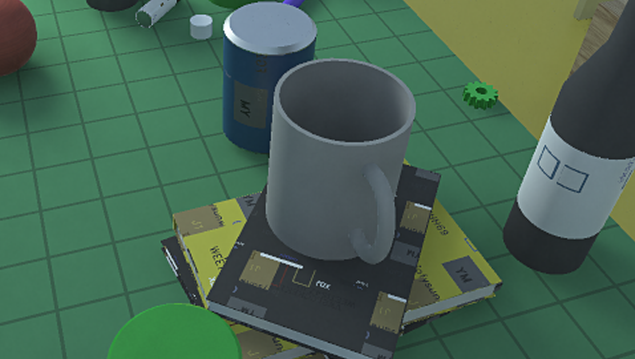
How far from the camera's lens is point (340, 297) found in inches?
18.13

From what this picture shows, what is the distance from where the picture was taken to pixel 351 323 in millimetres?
447

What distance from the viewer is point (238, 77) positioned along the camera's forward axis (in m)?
0.556

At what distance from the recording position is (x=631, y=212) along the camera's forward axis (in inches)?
76.64

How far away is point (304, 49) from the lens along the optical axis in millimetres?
544

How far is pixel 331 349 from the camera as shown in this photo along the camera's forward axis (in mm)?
444

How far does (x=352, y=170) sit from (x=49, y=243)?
0.243m

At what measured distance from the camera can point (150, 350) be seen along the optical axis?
0.334m

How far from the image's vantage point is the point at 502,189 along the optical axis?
0.608 metres

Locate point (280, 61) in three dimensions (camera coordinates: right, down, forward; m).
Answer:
(-0.028, -0.090, 0.539)

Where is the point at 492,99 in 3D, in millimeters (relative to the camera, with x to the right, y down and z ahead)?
(160, -75, 678)

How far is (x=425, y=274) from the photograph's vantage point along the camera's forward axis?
1.643ft

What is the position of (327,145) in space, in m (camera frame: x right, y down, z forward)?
(0.005, -0.020, 0.411)
